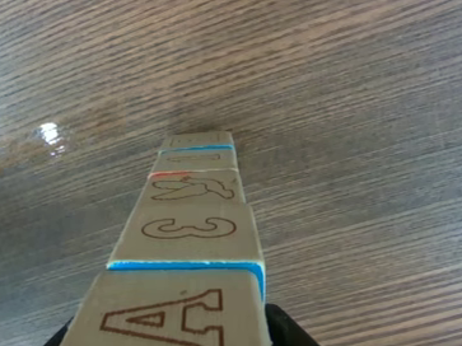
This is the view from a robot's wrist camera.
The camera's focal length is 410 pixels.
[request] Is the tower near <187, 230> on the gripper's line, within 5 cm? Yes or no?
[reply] Yes.
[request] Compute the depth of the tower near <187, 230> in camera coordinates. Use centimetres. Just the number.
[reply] 8.7
